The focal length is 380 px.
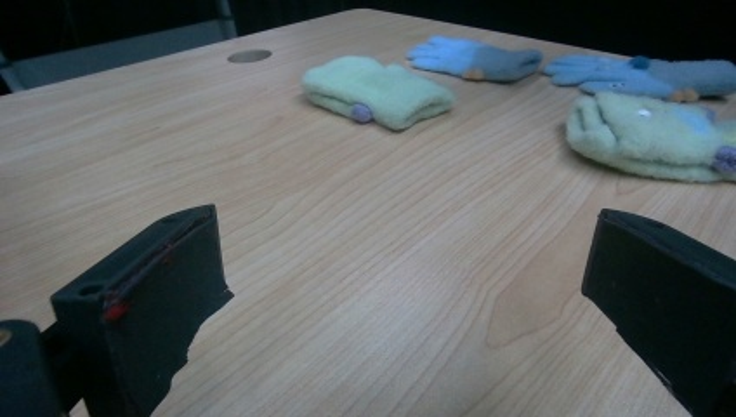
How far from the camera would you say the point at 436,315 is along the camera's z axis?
0.15 meters

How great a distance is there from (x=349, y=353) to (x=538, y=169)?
6.29 inches

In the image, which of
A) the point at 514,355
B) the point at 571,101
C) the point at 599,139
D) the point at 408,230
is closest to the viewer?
the point at 514,355

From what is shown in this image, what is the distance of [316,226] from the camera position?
0.19 meters

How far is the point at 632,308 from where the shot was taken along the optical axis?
0.256ft

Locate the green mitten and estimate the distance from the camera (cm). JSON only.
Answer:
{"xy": [377, 91], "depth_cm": 28.3}

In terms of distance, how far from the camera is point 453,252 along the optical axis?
0.578ft

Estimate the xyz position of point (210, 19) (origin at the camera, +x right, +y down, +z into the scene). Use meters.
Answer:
(-0.648, -0.778, 1.543)

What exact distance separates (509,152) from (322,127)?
0.13m

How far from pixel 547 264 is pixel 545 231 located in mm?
22

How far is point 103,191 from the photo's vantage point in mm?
226

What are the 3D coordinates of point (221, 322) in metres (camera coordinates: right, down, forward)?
(-0.059, 0.045, 0.151)

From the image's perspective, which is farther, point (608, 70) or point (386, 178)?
point (608, 70)

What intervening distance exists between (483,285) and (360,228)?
2.60 inches

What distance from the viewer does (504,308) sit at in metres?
0.15

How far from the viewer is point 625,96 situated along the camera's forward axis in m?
0.24

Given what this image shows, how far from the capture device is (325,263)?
0.571 ft

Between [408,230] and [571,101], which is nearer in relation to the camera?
[408,230]
